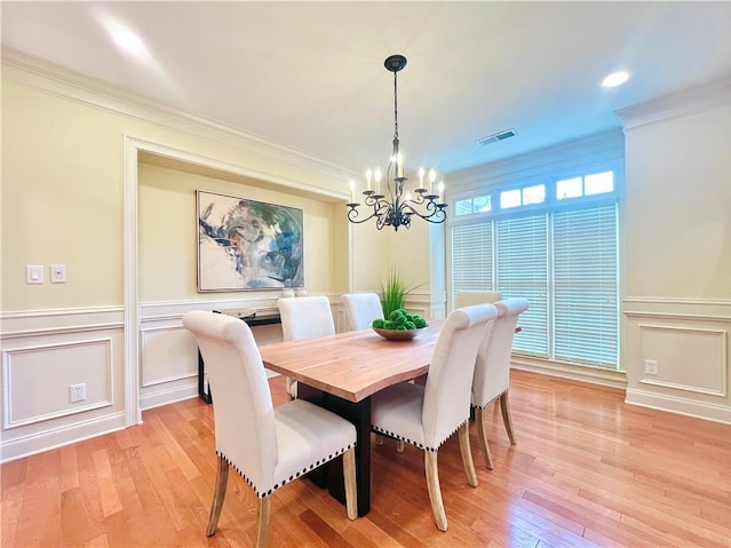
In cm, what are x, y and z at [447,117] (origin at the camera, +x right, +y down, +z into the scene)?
(73, -139, 278)

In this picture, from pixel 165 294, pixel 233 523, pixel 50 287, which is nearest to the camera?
pixel 233 523

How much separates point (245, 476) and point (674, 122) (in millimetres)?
3890

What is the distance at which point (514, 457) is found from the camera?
2.00 metres

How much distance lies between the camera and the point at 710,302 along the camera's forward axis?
2449 millimetres

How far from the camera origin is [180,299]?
3.02 m

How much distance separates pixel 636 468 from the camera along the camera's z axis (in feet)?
6.08

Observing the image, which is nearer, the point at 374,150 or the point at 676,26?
the point at 676,26

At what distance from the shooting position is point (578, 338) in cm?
338

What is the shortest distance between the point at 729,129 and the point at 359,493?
11.9ft

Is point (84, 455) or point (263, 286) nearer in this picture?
point (84, 455)

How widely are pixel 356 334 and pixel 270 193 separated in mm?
2153

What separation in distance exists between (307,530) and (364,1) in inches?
102

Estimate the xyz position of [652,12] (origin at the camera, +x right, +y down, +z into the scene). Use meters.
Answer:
(1.55, -1.42, 1.70)

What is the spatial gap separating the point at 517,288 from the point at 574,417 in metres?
1.58

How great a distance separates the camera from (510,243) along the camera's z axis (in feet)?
12.6

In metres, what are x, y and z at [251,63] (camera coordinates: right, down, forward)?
(-0.75, -1.37, 2.06)

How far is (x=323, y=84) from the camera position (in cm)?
228

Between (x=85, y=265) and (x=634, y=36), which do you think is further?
(x=85, y=265)

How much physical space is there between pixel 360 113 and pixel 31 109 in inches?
89.5

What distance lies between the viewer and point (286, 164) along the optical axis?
3.48 m

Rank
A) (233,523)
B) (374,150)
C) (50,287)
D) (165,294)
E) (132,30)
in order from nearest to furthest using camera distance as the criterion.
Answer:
(233,523) < (132,30) < (50,287) < (165,294) < (374,150)

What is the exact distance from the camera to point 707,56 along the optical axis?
2.08 m
